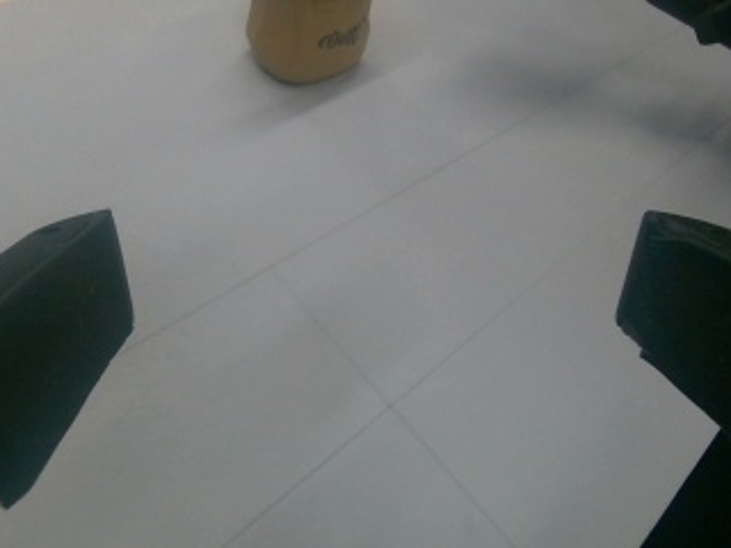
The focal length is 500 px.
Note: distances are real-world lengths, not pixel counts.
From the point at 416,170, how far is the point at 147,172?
0.16 m

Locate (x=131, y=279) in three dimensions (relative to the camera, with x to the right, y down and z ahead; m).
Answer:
(-0.115, 0.003, 0.237)

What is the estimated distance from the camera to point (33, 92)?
29.7cm

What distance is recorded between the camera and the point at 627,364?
26.0cm

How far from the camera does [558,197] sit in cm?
32.2

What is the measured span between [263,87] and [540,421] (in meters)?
0.27

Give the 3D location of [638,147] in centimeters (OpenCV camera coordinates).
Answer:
(19.6, -9.1, 36.5)

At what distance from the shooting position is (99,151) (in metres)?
0.28

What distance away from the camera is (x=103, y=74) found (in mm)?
318

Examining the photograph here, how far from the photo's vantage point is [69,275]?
0.07 metres

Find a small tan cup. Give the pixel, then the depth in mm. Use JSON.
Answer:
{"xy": [307, 37], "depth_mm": 311}

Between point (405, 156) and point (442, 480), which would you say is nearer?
point (442, 480)

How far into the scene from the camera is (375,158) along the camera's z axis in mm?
314

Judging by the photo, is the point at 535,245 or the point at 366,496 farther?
the point at 535,245

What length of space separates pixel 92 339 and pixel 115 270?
12mm

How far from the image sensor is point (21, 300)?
0.06m

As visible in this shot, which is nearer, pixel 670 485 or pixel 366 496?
pixel 366 496

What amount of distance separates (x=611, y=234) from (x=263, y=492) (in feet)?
0.82
